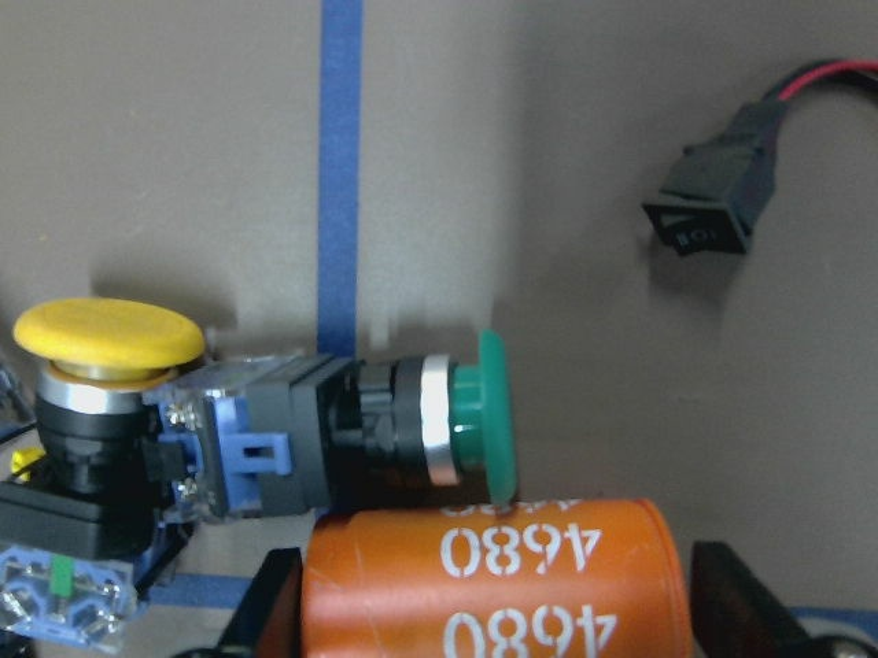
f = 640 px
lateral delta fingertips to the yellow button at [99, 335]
Maybe 8.5cm to the left.
